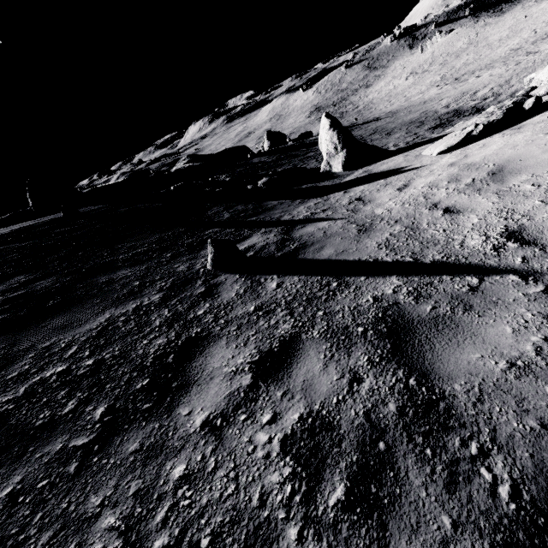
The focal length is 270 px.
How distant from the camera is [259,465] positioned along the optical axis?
1.76m

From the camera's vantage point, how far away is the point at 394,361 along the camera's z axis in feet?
7.38

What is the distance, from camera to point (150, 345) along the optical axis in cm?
319

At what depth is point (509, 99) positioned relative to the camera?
7.62 m

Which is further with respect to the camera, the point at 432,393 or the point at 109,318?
the point at 109,318

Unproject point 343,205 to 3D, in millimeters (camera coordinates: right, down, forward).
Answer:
(1814, -1769, 7121)

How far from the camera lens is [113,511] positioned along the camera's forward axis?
1689mm

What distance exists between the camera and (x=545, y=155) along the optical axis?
472 cm

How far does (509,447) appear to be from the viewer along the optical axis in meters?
1.54

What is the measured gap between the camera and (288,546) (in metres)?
1.38

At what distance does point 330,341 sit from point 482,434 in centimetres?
126

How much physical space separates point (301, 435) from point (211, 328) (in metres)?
1.75

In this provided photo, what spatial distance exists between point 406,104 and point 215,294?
151 feet

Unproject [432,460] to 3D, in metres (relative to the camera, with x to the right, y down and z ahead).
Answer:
(0.91, 1.07, 1.57)

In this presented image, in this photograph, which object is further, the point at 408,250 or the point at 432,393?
the point at 408,250

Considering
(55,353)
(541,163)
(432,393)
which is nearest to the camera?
(432,393)

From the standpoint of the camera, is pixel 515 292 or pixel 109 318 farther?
pixel 109 318

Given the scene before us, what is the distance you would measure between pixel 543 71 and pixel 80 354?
55.3ft

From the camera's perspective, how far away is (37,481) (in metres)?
1.93

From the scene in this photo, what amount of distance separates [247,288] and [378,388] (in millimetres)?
2339

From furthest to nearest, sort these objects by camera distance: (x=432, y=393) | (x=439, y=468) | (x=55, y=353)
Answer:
1. (x=55, y=353)
2. (x=432, y=393)
3. (x=439, y=468)

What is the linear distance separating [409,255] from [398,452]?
2.77 metres

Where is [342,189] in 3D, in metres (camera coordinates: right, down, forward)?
(2.22, -2.72, 8.82)
